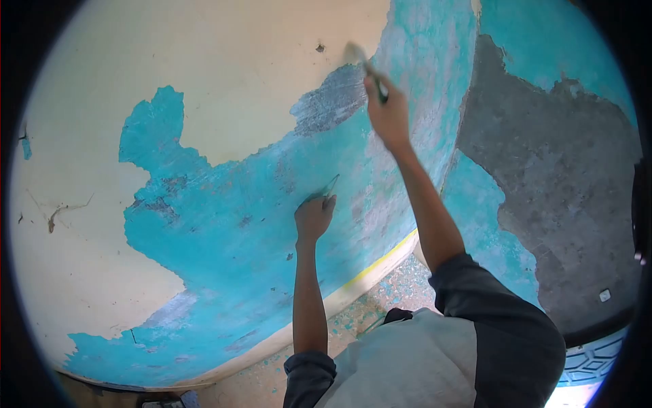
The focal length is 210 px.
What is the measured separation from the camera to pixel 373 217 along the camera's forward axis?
87.4 centimetres

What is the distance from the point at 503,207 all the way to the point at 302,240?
1091 millimetres

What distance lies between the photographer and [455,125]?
789 mm

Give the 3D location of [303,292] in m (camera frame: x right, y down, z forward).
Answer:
(-0.055, 0.173, 0.419)

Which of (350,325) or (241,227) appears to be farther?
(350,325)

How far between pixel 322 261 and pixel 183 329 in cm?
63.4

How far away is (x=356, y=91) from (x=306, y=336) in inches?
20.44

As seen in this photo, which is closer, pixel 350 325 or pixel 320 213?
pixel 320 213

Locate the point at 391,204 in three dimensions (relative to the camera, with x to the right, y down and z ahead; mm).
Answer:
(270, -28, 897)

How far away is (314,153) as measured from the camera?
1.439 feet

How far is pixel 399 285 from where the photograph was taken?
79.07 inches

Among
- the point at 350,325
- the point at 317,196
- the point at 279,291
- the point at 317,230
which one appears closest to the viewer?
the point at 317,230

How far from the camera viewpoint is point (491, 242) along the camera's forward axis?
1.064 meters

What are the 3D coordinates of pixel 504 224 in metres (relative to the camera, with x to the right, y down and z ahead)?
(0.992, 0.080, 0.876)

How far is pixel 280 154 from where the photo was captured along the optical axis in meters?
0.387

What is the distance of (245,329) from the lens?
0.864 meters

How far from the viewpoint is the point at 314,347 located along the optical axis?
368 mm

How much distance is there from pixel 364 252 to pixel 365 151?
681 millimetres

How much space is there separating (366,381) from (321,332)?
0.597 ft

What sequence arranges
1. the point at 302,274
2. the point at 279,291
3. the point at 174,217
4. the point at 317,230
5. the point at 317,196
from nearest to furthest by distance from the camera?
the point at 174,217 < the point at 302,274 < the point at 317,230 < the point at 317,196 < the point at 279,291

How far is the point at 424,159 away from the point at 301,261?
671mm

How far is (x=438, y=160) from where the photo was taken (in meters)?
0.918

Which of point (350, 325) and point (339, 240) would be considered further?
point (350, 325)
